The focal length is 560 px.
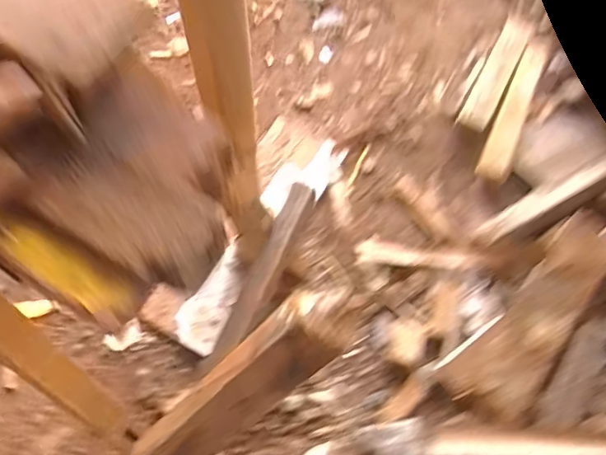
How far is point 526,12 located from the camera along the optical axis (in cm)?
132.1

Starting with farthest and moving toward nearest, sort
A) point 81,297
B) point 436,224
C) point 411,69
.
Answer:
point 411,69, point 436,224, point 81,297

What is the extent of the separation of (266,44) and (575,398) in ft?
3.15

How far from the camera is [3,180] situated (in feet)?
0.79

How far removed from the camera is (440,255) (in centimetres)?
105.5

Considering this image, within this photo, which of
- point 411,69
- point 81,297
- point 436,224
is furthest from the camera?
point 411,69

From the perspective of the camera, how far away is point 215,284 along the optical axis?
1.04m

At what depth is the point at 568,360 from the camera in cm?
96.4

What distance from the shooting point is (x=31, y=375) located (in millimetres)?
424

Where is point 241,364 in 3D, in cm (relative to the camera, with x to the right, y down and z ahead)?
(-5.3, 11.9, 48.5)

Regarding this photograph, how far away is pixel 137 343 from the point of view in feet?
3.31

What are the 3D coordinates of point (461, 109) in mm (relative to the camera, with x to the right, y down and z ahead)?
(341, -254, 1199)

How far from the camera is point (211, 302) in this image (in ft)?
3.39

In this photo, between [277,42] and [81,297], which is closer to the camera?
[81,297]

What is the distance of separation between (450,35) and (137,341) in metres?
0.95

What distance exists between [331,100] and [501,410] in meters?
0.71

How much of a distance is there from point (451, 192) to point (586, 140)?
0.29 metres

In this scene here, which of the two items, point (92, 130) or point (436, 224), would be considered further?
point (436, 224)

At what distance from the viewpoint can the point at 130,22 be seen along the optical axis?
27.8cm

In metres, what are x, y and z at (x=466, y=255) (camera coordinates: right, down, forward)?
(0.307, 0.053, 1.047)

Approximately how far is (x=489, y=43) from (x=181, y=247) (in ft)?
3.95

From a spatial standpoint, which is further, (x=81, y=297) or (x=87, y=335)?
(x=87, y=335)

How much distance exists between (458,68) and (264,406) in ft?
3.21
